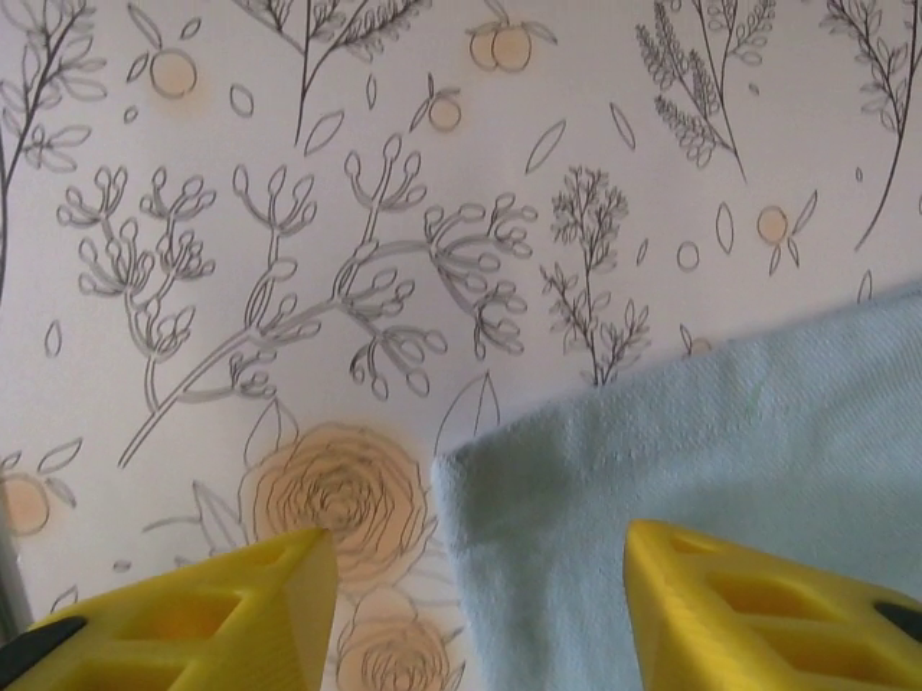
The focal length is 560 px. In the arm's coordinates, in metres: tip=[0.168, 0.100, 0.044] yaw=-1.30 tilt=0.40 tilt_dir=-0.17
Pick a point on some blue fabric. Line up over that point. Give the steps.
Blue fabric: pixel (775, 442)
Where the gripper would land: (448, 484)
Offset right in the picture ≈ 0.082 m
Offset up in the picture ≈ 0.004 m
Picture right, in the arm's axes = (cos(yaw), sin(yaw)) = (cos(-1.30), sin(-1.30)) = (0.267, -0.964)
Picture up, in the arm's axes = (-sin(yaw), cos(yaw)) = (0.964, 0.267)
Move = offset right * picture right + offset up * picture up = 0.082 * (0.267, -0.964) + 0.004 * (0.964, 0.267) = (0.026, -0.078) m
Target = tip + move = (0.168, 0.100) + (0.026, -0.078) = (0.194, 0.022) m
Length of the move = sqrt(0.026^2 + (-0.078)^2) = 0.082 m
Lined up before moving (within 0.02 m)? 0.082 >= 0.02, so no
